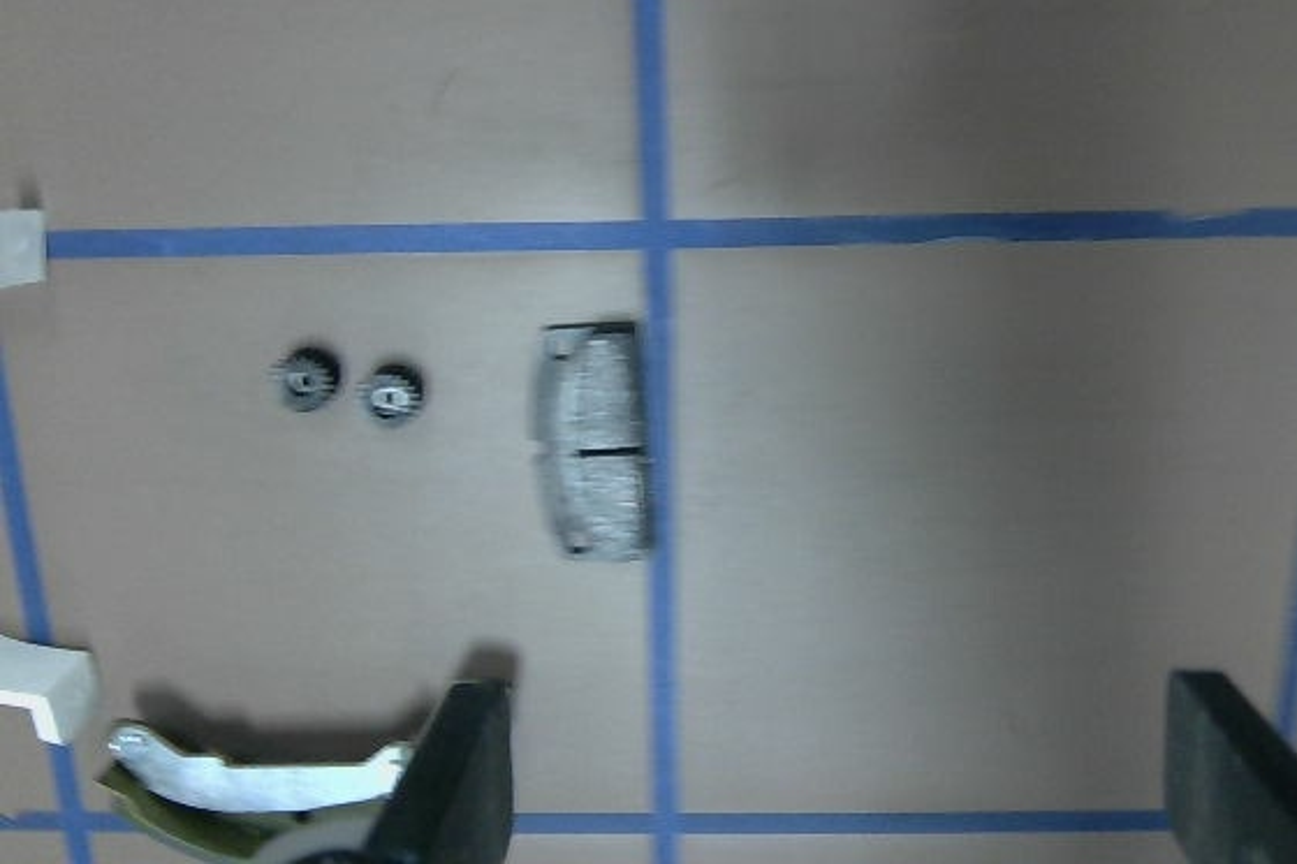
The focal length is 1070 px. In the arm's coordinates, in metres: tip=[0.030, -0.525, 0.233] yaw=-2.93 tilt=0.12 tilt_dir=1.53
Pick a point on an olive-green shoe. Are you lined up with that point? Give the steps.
Olive-green shoe: at (258, 777)
Going straight down, the gripper lands at: (800, 325)
Error right in the image ≈ -0.211 m
Error up in the image ≈ -0.174 m
Image right, in the arm's axes = (cos(yaw), sin(yaw)) = (cos(-2.93), sin(-2.93)) = (-0.978, -0.210)
Image up, in the arm's axes = (-sin(yaw), cos(yaw)) = (0.210, -0.978)
Move = error right · image right + error up · image up = -0.211 · (-0.978, -0.210) + (-0.174) · (0.210, -0.978) = (0.170, 0.214) m
Goal = tip + move = (0.030, -0.525) + (0.170, 0.214) = (0.200, -0.311) m
Length of the move = √(0.170² + 0.214²) = 0.273 m
Lined up (within 0.02 m)? 0.273 ≥ 0.02, so no
